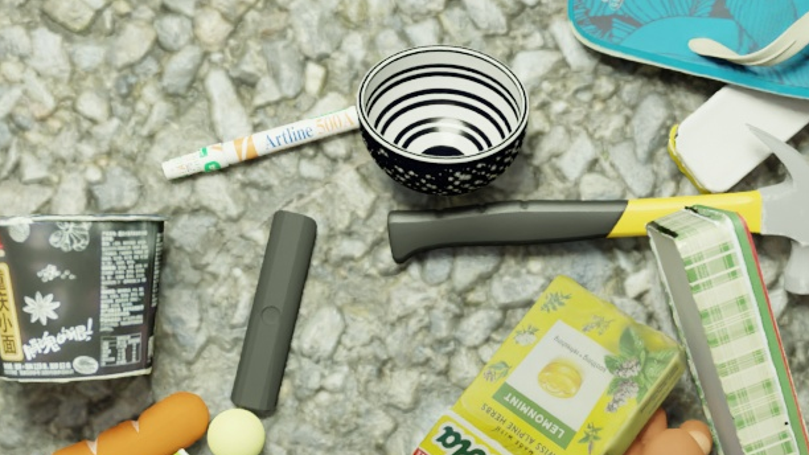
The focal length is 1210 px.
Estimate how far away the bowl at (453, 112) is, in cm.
87.2
